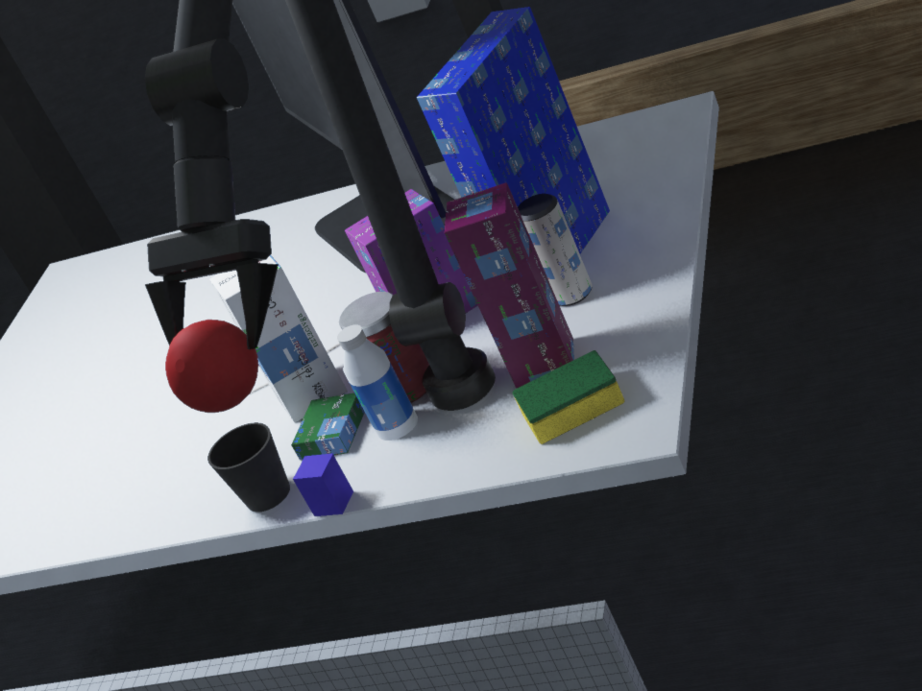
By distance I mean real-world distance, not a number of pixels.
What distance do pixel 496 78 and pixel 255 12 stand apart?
537 millimetres

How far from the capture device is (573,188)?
2013 millimetres

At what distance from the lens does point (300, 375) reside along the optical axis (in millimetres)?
1944

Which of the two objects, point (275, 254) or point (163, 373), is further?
point (275, 254)

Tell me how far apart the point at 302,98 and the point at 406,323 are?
63.4cm

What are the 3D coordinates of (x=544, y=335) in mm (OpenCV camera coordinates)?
(93, -11, 1804)

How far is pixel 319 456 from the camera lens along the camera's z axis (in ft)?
5.851

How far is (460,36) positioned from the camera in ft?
14.286

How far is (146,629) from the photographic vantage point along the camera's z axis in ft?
9.117

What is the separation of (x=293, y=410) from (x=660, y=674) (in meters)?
0.677

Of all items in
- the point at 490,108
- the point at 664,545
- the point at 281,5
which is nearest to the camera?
the point at 490,108

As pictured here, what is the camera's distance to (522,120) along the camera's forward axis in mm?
1919

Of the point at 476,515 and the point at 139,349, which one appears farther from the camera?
the point at 476,515

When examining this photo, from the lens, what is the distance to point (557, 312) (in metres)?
1.834

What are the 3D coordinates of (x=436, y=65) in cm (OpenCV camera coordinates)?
(-6.5, -73.8, 426.0)

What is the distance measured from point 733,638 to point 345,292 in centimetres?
72.2

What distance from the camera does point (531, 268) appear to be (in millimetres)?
1761

